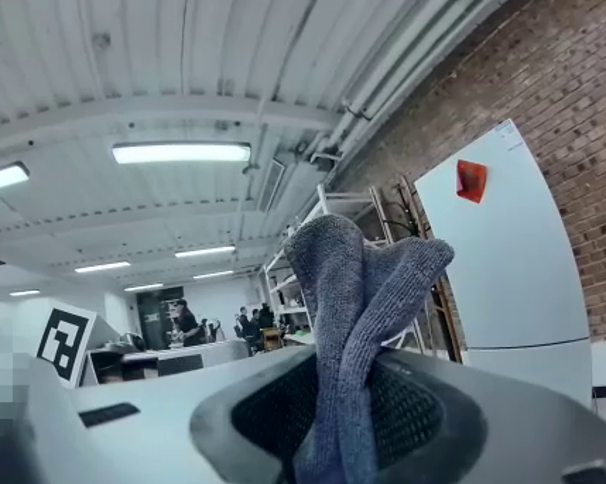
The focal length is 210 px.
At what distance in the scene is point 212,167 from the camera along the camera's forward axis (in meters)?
2.594

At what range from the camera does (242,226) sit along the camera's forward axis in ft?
13.168

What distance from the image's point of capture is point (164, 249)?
4.455 metres

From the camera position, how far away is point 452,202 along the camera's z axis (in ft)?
2.505

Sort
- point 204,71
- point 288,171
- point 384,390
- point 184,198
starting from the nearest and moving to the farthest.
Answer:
point 384,390 → point 204,71 → point 288,171 → point 184,198

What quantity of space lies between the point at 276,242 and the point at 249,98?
9.637ft

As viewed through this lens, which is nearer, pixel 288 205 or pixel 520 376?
pixel 520 376

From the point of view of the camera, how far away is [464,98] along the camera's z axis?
1.065 m

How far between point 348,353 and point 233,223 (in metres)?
4.315

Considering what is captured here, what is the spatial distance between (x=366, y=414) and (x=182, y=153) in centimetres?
212.4

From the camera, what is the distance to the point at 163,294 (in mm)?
4838

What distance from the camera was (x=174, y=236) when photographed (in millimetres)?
4129

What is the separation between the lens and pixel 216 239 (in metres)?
4.514

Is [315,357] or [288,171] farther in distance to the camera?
[288,171]

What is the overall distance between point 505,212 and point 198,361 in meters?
0.931

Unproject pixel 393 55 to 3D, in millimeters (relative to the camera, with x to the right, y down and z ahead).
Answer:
(562, -1297, 1109)

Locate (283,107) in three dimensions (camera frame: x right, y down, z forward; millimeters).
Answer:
(-220, -1244, 1835)

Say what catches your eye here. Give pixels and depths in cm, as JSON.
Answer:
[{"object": "fridge", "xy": [510, 263], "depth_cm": 55.8}, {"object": "cloth", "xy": [353, 299], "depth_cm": 9.5}]
